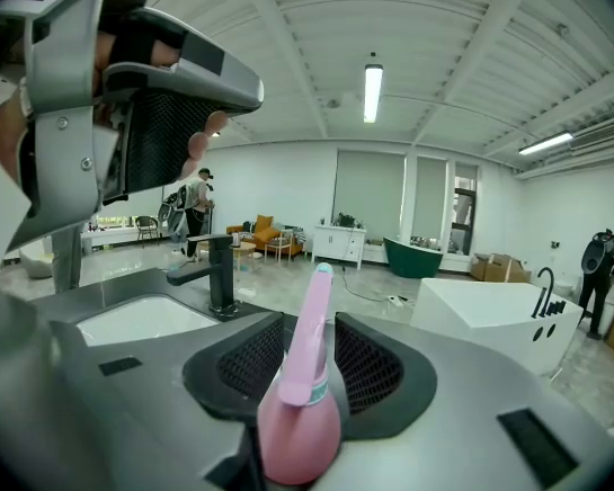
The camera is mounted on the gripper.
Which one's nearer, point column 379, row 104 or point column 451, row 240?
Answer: point column 379, row 104
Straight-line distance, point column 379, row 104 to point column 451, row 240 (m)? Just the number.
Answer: 3.38
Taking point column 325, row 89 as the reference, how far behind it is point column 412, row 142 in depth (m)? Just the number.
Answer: 0.84
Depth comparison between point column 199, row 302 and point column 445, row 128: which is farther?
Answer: point column 445, row 128
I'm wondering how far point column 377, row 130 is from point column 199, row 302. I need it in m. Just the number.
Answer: 3.90
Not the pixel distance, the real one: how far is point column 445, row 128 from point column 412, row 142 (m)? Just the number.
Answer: 0.70
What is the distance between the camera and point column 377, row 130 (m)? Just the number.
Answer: 2.85
